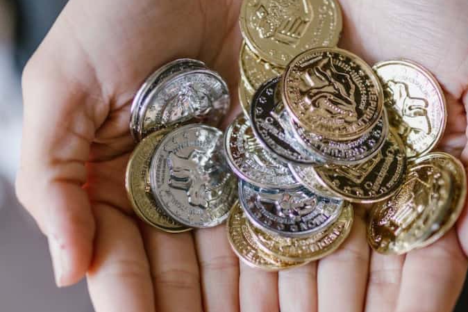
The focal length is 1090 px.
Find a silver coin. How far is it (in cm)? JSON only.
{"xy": [193, 176], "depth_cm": 37.7}
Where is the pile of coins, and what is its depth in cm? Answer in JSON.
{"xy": [296, 138], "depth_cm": 36.5}
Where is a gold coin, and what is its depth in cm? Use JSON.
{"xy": [143, 186], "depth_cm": 36.3}
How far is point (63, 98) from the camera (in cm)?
33.8
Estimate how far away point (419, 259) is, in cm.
34.6
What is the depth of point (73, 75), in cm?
34.3
